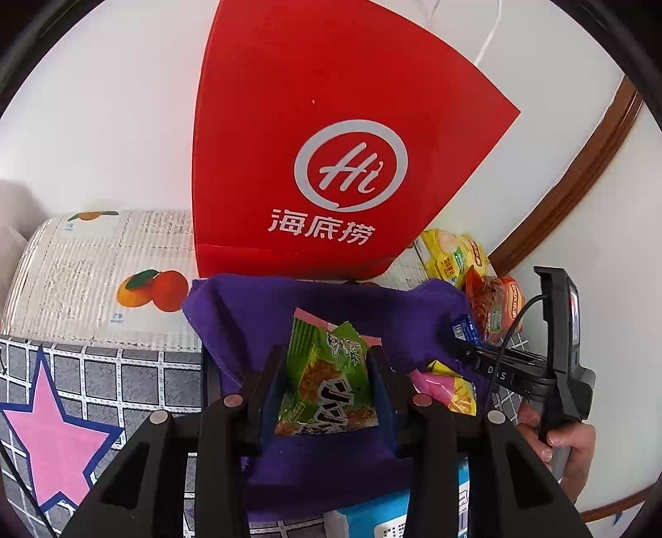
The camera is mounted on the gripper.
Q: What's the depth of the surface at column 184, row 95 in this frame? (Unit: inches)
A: 6.6 in
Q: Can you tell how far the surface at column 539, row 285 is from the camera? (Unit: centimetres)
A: 49.4 cm
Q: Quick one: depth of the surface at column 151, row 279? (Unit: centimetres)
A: 22.5 cm
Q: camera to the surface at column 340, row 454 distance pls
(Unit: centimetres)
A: 19.5 cm
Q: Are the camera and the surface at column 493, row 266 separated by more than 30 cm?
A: yes
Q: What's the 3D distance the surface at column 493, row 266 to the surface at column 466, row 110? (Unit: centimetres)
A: 60.6 cm
